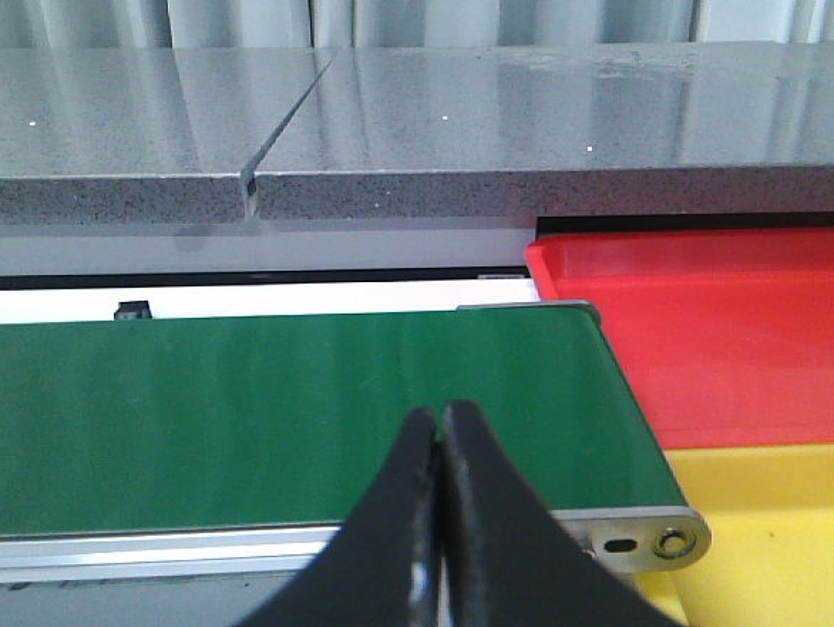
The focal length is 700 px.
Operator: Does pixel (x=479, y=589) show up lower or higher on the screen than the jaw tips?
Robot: lower
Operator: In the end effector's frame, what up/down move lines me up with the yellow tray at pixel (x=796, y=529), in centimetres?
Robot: down: 15.9 centimetres
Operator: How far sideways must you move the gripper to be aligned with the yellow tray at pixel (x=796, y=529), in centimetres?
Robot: right: 16.5 centimetres
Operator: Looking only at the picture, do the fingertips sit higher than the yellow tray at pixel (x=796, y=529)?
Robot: yes
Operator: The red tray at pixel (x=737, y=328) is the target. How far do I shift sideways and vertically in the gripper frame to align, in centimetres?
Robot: right: 20.7 centimetres, down: 14.2 centimetres
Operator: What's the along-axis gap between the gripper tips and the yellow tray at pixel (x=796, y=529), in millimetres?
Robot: 171 millimetres
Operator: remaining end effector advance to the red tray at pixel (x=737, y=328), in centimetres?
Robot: 35.2 centimetres
